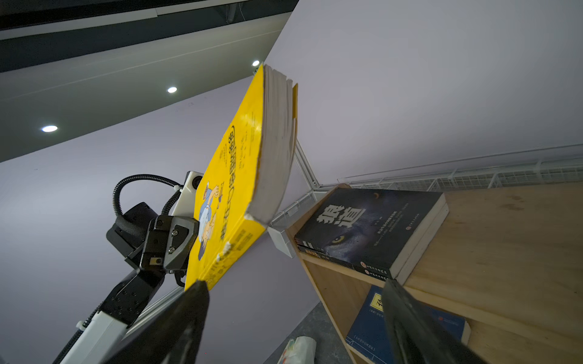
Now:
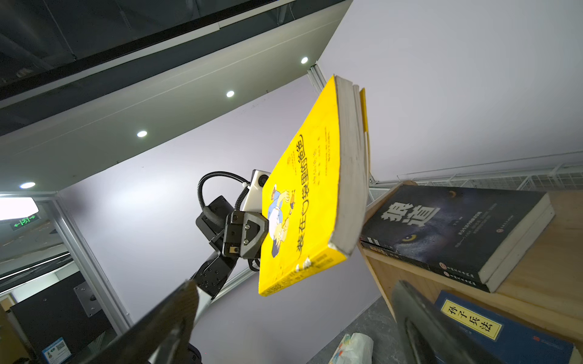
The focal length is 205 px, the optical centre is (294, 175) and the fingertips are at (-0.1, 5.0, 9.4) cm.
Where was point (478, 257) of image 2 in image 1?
[390, 253]
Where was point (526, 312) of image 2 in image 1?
[427, 300]
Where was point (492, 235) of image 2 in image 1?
[402, 233]
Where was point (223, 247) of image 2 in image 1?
[142, 259]
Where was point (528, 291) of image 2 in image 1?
[428, 281]
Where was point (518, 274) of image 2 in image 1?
[421, 267]
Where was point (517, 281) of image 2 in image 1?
[420, 273]
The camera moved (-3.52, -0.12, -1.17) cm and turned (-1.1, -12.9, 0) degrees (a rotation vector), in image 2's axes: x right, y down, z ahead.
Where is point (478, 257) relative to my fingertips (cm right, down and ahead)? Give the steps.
Match in image 1: (390, 253)
Lens distortion: small
Without the rotation = (390, 253) rotated by (1.1, 12.9, 0) degrees = (453, 260)
Parallax in x = 453 - 478 = -25 px
Pixels from centre = 453 - 294 = 159 px
Depth = (focal length * move right - pixels from centre * move ahead) / parallax = (205 * (-3.52) - 159 * (-1.17)) / (-25) = (-721.6 - (-186.03)) / (-25) = -535.57 / (-25) = 21.4 cm
Right of the camera ~ 19.3 cm
Down from the camera ~ 8.0 cm
From the fingertips = (right, down, depth) - fingertips = (19.3, 8.0, 21.4) - (-0.1, 5.0, 9.4) = (19.4, 3.0, 12.0) cm
Is that point where the fingertips would close? no
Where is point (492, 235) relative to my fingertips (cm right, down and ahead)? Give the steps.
Match in image 1: (402, 233)
Lens distortion: small
Without the rotation = (402, 233) rotated by (1.1, 12.9, 0) degrees = (469, 238)
Parallax in x = 469 - 492 = -23 px
Pixels from centre = 469 - 294 = 175 px
Depth = (focal length * move right - pixels from centre * move ahead) / parallax = (205 * (-3.52) - 175 * (-1.17)) / (-23) = (-721.6 - (-204.75)) / (-23) = -516.85 / (-23) = 22.5 cm
Right of the camera ~ 21.9 cm
Down from the camera ~ 6.3 cm
From the fingertips = (right, down, depth) - fingertips = (21.9, 6.3, 22.5) - (-0.1, 5.0, 9.4) = (22.0, 1.3, 13.1) cm
Is that point where the fingertips would close? no
